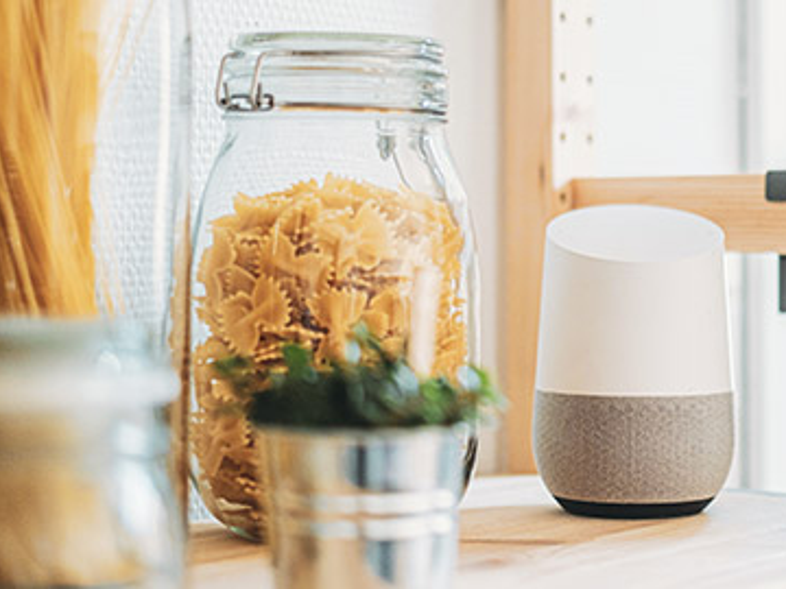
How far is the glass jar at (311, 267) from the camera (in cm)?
108.9
